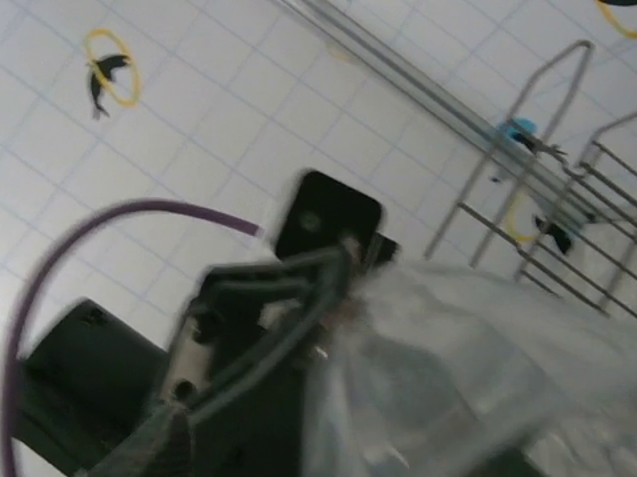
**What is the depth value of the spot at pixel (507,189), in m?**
0.784 m

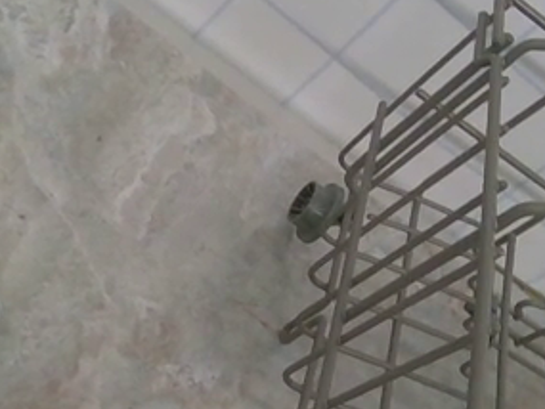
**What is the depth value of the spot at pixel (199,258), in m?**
0.386 m

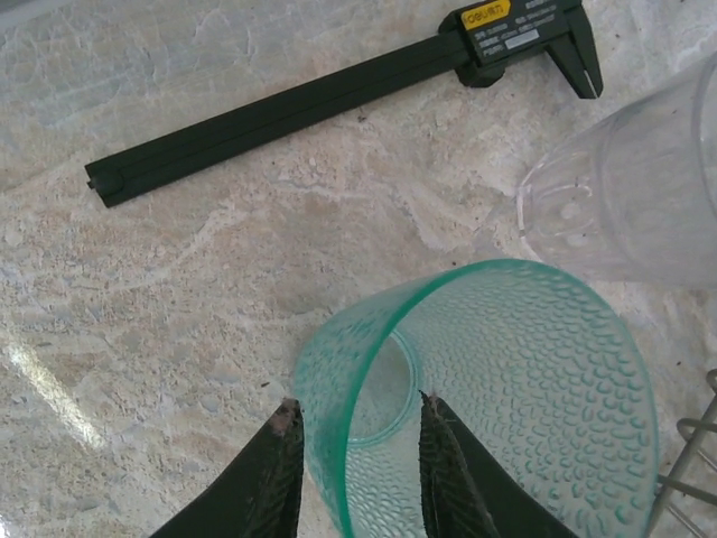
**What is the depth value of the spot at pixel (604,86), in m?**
0.241 m

